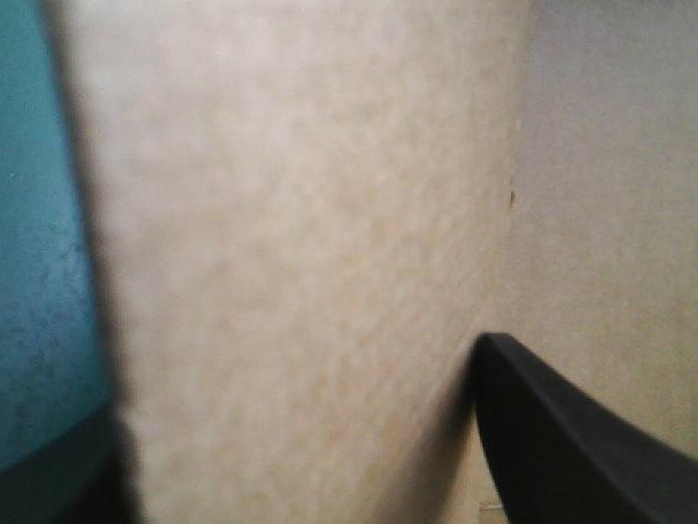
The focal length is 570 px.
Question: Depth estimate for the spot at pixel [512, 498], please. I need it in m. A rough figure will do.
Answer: 0.10 meters.

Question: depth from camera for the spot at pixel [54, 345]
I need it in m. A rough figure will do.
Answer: 0.27 meters.

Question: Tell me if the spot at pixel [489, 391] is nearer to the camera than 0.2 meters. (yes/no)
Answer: Yes.

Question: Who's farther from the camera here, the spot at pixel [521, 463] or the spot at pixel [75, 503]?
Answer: The spot at pixel [521, 463].

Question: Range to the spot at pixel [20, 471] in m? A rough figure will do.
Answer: 0.07 meters.

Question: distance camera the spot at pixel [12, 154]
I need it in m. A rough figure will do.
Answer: 0.27 meters.

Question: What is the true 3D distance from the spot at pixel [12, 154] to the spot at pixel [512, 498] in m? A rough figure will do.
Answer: 0.27 meters.

